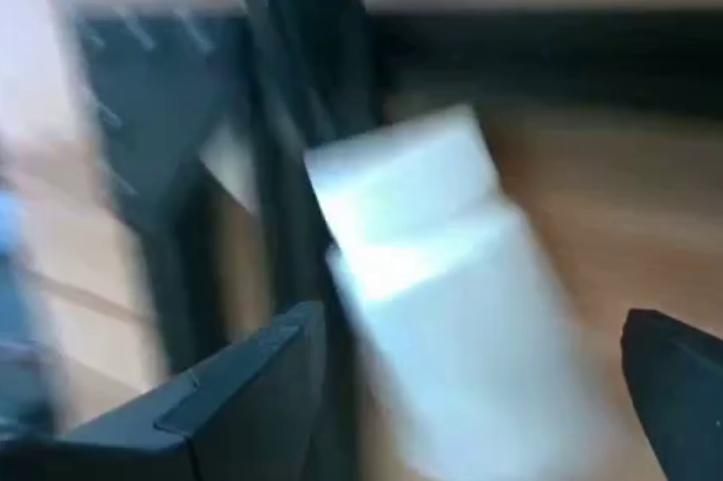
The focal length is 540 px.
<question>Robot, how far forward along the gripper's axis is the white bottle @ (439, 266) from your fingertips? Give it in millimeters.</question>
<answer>6 millimeters</answer>
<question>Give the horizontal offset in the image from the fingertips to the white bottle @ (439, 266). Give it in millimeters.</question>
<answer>Left: 7 millimeters</answer>
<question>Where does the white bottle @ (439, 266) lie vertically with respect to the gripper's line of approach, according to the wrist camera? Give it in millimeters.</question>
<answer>Up: 11 millimeters</answer>
